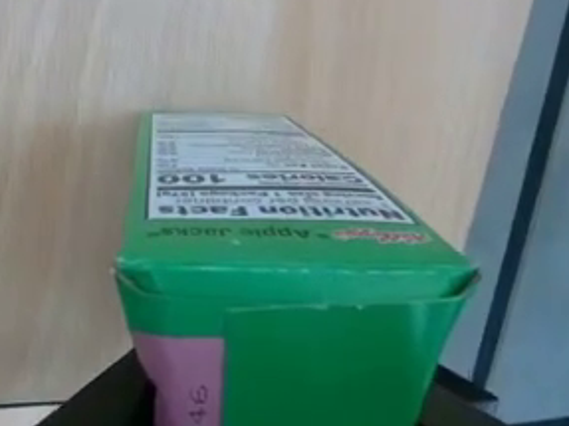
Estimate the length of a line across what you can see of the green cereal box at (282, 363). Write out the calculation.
Actual size ≈ 3.3 cm
Edges: (141, 363), (437, 363)
Size in the image = 437 - 141 = 296 px
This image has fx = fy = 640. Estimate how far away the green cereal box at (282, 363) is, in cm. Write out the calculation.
Depth = focal length * actual size / size in the image = 640 * 3.3 / 296 = 7.1 cm
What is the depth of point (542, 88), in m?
1.636
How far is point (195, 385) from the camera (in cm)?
7.1
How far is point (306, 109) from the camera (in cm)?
20.3
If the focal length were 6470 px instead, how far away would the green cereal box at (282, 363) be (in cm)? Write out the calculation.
Depth = focal length * actual size / size in the image = 6470 * 3.3 / 296 = 72.1 cm
